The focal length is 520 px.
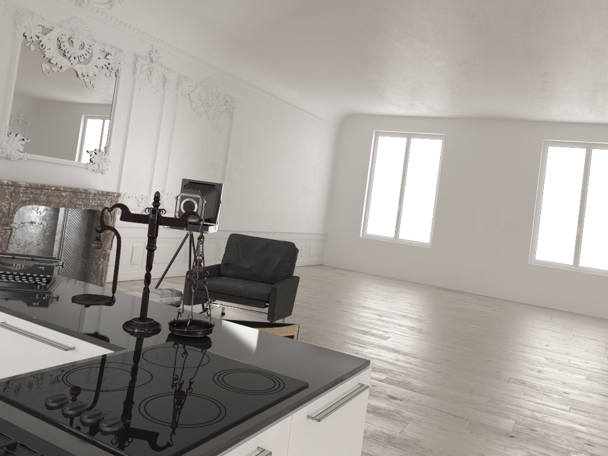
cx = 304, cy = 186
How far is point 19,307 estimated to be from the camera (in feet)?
6.22

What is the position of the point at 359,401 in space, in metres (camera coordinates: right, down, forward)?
(0.18, 0.72, 1.75)

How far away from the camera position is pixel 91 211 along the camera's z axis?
6580 mm

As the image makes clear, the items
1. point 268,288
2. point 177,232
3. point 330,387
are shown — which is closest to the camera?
point 330,387

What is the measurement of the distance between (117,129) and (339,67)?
3.89 metres

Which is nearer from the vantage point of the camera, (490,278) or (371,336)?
(371,336)

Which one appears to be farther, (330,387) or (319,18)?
(319,18)

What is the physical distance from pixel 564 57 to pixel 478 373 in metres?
4.40

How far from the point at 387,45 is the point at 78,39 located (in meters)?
4.08

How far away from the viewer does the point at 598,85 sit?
806cm

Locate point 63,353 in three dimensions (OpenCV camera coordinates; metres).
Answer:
(-0.78, 0.55, 1.72)

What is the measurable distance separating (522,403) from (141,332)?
3749 mm

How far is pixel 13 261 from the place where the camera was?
237 cm

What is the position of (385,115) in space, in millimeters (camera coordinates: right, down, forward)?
(1975, -1706, 12696)

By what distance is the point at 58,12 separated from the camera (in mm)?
6089

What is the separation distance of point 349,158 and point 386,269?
2.85m

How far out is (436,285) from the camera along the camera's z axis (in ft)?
38.7

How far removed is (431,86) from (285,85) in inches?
112

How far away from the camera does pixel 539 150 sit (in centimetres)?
1107

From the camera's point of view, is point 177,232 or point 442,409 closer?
point 442,409

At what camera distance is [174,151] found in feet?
26.3

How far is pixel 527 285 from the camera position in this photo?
1093 cm

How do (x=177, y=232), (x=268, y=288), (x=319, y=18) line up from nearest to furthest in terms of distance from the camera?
(x=268, y=288) → (x=319, y=18) → (x=177, y=232)
